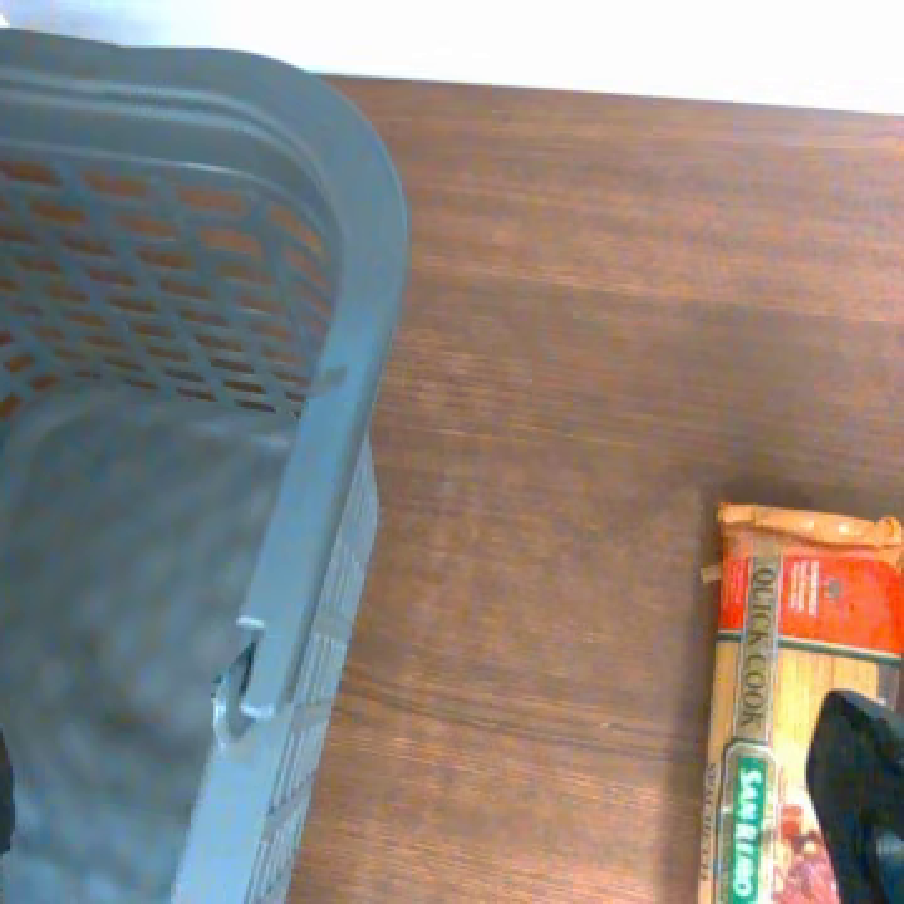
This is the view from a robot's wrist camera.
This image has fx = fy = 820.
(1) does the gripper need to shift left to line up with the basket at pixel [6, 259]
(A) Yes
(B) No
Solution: A
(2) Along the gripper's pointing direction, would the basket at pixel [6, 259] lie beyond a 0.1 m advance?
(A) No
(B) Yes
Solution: B
